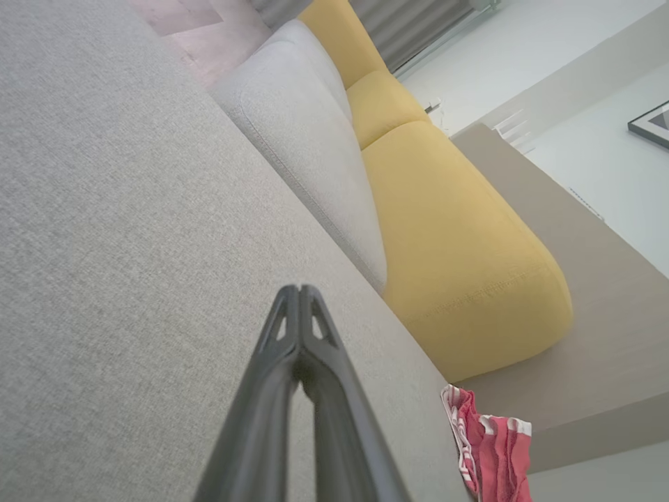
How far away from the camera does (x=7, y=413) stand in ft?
0.351

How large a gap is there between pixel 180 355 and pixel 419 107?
1908 millimetres

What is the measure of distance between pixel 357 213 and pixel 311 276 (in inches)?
18.49

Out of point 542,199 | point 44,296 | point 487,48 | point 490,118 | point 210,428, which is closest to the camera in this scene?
point 44,296

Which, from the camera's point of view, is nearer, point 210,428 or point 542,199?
point 210,428

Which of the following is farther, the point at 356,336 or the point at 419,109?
the point at 419,109

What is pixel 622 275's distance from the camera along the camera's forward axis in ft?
3.065

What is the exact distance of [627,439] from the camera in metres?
0.827

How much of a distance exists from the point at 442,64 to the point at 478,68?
0.560 meters

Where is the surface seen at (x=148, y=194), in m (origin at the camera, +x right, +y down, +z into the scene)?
(-0.122, -0.037, 0.212)

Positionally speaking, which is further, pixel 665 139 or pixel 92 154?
pixel 665 139

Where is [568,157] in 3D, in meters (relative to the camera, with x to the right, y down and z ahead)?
(1.109, -0.441, 1.731)

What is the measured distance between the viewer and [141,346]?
16.1 centimetres

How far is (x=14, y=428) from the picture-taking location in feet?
0.352

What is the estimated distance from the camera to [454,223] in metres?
0.937

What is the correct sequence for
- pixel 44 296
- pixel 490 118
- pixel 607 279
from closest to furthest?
1. pixel 44 296
2. pixel 607 279
3. pixel 490 118

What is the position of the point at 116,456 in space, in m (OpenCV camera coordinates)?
(-0.094, 0.089, 0.131)

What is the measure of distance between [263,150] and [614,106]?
198.2 centimetres

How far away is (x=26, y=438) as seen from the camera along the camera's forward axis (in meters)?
0.109

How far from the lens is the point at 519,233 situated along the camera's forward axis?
0.841 meters

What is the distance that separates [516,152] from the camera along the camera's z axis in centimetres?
154.4

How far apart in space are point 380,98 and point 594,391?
1.742 meters

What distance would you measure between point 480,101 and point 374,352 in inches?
80.63
